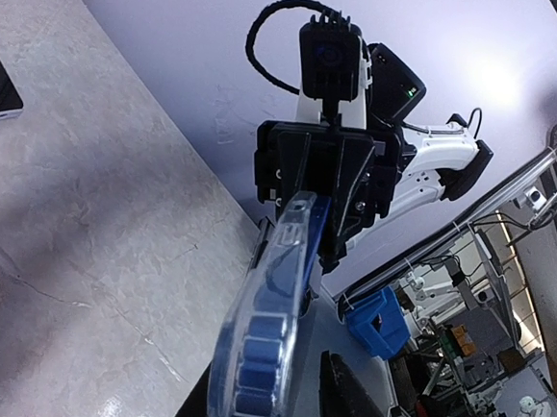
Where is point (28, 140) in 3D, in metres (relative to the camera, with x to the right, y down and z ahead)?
(-0.253, -0.067, 0.274)

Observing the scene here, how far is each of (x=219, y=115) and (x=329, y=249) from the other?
1.972 feet

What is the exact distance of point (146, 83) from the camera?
2.270 feet

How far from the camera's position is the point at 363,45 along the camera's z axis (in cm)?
18.2

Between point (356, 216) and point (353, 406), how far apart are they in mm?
161

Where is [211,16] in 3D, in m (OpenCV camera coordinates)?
(-0.143, -0.409, 0.638)

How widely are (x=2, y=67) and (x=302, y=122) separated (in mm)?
329

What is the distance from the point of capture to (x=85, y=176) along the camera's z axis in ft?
1.08

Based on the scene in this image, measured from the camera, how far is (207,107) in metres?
0.70

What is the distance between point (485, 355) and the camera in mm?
3044

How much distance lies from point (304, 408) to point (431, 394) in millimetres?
3602

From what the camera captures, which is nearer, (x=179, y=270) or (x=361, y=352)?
(x=179, y=270)

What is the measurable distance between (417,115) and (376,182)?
53.8 cm

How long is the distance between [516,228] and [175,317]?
769 mm

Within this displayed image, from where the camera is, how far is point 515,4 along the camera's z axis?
562mm

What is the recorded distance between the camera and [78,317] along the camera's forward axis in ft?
0.75

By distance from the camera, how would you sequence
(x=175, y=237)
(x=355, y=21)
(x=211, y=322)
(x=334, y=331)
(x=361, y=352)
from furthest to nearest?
1. (x=361, y=352)
2. (x=334, y=331)
3. (x=355, y=21)
4. (x=175, y=237)
5. (x=211, y=322)

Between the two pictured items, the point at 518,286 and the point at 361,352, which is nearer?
the point at 361,352

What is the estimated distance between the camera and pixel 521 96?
635 mm

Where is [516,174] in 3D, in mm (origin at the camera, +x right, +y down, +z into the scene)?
(587, -81, 696)

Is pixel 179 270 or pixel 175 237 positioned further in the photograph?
pixel 175 237

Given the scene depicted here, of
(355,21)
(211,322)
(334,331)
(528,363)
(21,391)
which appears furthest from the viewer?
(528,363)

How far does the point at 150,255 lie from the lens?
0.36 metres
